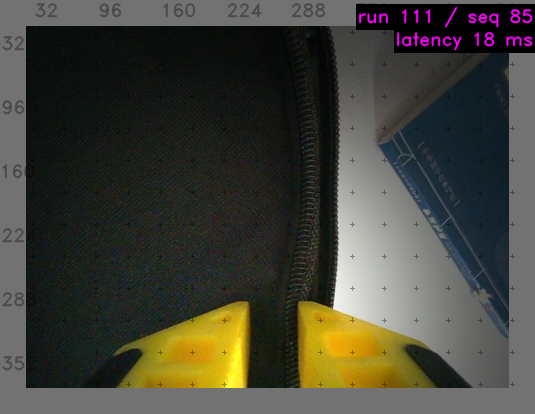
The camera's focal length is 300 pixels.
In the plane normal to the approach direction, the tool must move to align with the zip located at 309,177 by 13mm to the right and 35mm up.
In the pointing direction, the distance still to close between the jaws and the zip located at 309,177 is 31mm.
